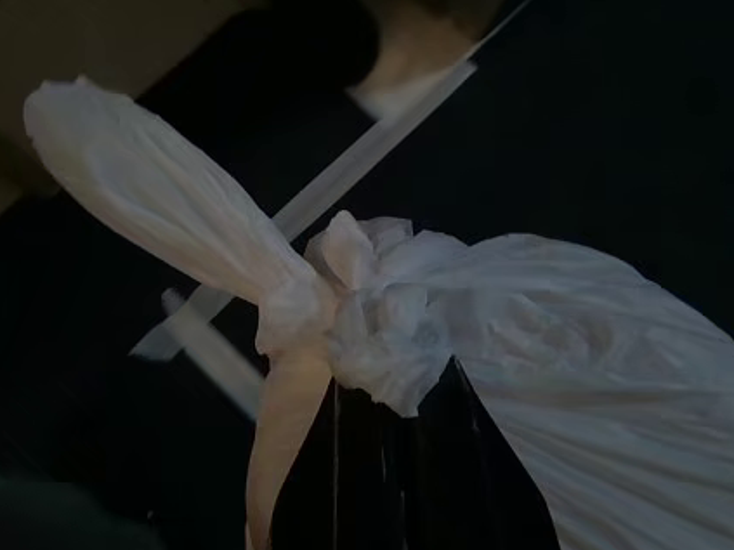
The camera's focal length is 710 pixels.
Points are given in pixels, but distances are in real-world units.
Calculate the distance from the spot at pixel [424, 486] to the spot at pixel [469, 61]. Looks like 67.7 cm.
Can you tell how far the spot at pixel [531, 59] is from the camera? I'd estimate 71.2 cm.
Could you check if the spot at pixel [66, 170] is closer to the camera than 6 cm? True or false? false
